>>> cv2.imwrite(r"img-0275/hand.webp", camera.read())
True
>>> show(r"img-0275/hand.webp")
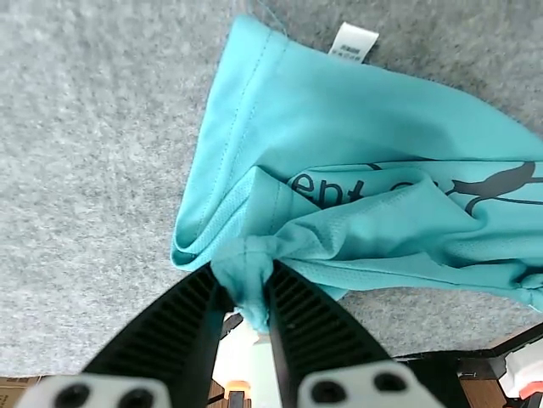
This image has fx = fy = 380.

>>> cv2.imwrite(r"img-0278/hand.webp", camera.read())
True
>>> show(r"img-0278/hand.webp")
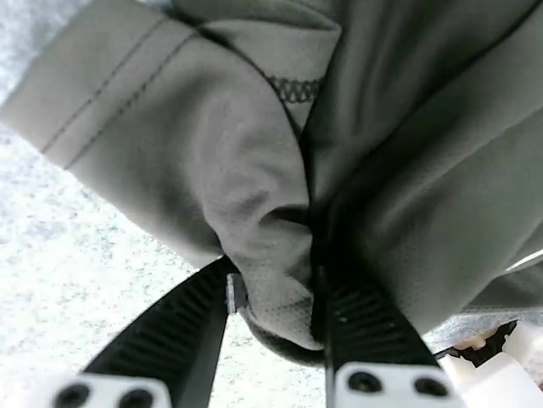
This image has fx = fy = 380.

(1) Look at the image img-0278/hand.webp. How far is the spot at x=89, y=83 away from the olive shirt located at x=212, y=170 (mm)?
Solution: 36
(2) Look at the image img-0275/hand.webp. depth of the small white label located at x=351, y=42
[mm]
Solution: 133
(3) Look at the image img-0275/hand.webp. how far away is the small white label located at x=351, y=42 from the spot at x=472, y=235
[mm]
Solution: 116
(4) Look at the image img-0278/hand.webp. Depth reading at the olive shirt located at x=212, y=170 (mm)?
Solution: 105
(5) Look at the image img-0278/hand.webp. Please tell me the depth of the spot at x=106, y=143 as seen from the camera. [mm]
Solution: 100
